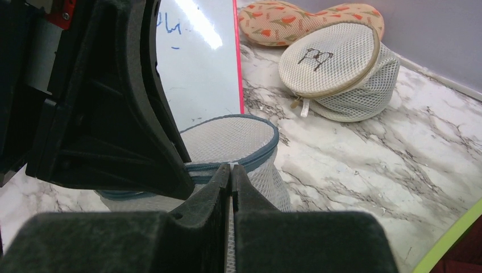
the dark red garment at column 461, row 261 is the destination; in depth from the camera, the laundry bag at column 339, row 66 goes closer
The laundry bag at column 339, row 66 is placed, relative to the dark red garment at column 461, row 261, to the left in this shot.
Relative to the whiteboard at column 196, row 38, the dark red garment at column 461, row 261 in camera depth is closer.
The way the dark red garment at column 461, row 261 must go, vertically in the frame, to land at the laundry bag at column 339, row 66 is up.
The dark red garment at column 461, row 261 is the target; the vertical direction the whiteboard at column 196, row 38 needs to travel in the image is down.
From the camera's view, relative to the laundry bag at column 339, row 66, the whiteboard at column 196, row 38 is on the left.
